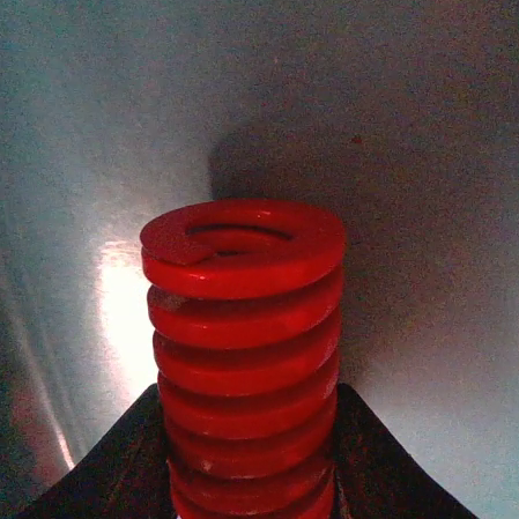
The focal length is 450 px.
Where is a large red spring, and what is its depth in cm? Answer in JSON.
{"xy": [244, 273], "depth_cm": 5.6}
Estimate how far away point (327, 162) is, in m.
0.084
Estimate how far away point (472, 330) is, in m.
0.095
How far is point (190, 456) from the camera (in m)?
0.065
